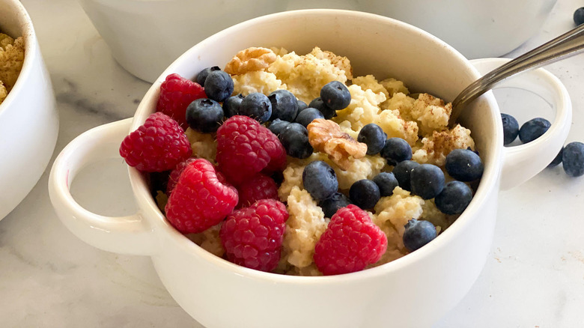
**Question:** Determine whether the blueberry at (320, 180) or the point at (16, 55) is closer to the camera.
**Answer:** The blueberry at (320, 180).

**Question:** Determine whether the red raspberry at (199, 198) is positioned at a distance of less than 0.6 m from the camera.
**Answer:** Yes.

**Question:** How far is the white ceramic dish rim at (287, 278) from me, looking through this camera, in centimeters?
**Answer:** Around 27.8 cm.

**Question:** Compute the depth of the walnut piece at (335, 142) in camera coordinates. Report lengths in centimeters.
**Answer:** Around 31.3 cm.

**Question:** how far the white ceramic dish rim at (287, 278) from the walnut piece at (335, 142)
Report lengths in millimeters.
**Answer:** Around 60 mm.

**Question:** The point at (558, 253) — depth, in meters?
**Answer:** Around 0.372 m.

